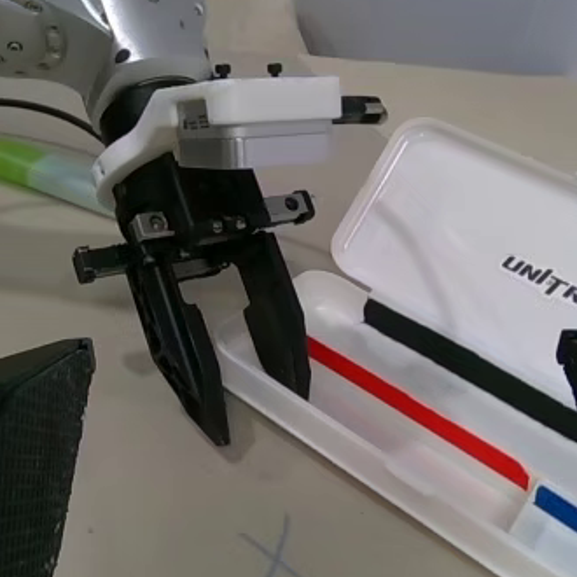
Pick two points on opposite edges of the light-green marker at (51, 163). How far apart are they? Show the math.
Real size ≈ 2.7 cm
Edges: (42, 192), (57, 147)
Apparent size = √((57 - 42)² + (192 - 147)²) = 47 px
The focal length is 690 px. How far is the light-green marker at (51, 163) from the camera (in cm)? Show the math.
Distance from the camera = focal length · real size / apparent size = 690 · 2.7 / 47 = 39.6 cm
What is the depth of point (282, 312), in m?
0.286
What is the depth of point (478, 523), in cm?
24.0
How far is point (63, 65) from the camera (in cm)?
27.2
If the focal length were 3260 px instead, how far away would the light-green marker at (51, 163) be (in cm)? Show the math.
Distance from the camera = focal length · real size / apparent size = 3260 · 2.7 / 47 = 187.3 cm
